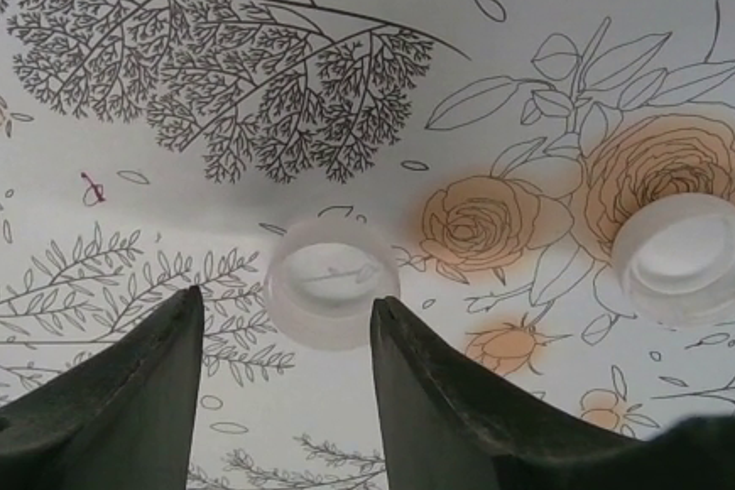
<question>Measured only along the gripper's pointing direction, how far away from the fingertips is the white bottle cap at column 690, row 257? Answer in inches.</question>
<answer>Looks like 0.4in.</answer>
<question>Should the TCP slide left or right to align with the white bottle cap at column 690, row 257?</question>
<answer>From what I can see, right.</answer>
